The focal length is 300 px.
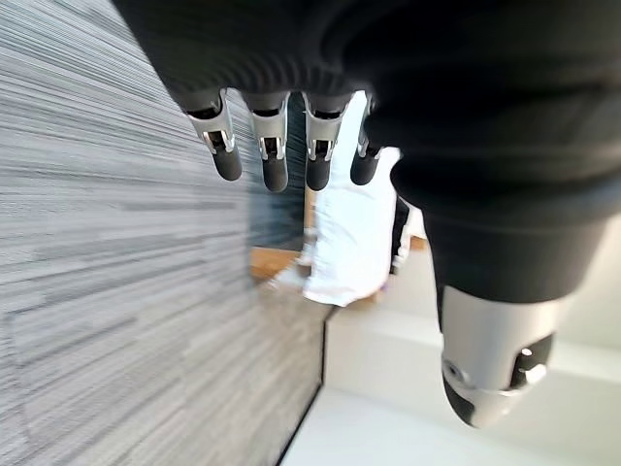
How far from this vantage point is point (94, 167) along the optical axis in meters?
0.64

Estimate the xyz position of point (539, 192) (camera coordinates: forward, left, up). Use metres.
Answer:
(0.061, -0.044, 0.011)

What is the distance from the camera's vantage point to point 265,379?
1.46 metres

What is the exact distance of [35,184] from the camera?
1.807ft

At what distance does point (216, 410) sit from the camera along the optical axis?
1.14 m

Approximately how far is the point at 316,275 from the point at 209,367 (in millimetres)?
497

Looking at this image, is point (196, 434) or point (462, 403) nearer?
point (462, 403)

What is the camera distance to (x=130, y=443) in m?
0.81

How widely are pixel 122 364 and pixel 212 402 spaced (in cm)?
45.6

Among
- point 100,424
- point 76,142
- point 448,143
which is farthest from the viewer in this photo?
point 100,424

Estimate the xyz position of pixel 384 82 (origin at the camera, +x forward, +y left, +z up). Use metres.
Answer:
(0.064, -0.014, 0.035)

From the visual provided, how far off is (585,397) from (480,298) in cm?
229.8

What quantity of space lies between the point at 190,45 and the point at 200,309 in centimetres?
101.2

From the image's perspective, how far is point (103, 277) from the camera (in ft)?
2.26

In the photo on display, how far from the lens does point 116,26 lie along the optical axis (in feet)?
2.12

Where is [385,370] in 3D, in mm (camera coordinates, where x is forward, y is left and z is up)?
(2030, -456, -803)

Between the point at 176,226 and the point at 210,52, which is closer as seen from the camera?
the point at 210,52

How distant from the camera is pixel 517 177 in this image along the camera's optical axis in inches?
2.38

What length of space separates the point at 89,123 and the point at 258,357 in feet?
3.53

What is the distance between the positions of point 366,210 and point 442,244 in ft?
3.21

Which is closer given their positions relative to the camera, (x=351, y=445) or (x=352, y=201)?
(x=352, y=201)

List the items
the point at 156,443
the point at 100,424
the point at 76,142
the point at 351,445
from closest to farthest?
the point at 76,142 < the point at 100,424 < the point at 156,443 < the point at 351,445

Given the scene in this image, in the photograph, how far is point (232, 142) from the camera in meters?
0.14
